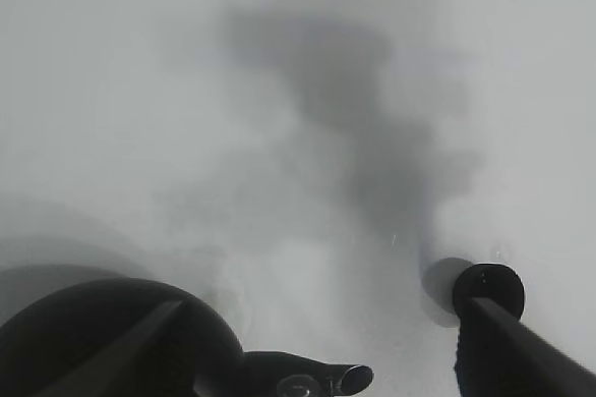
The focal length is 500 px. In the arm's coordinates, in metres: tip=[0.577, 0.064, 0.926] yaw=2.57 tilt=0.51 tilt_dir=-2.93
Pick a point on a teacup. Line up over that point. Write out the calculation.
Teacup: pixel (488, 289)
Where the gripper would land: (194, 250)
Gap right in the image ≈ 0.211 m
Gap up in the image ≈ -0.032 m
Image right, in the arm's axes = (cos(yaw), sin(yaw)) = (cos(2.57), sin(2.57)) = (-0.841, 0.541)
Image up, in the arm's axes = (-sin(yaw), cos(yaw)) = (-0.541, -0.841)
Move = gap right * image right + gap up * image up = 0.211 * (-0.841, 0.541) + (-0.032) * (-0.541, -0.841) = (-0.160, 0.141) m
Target = tip + move = (0.577, 0.064) + (-0.160, 0.141) = (0.417, 0.205) m
Distance to move = sqrt((-0.160)^2 + 0.141^2) = 0.213 m
Already lined up (within 0.02 m)? 0.213 >= 0.02, so no
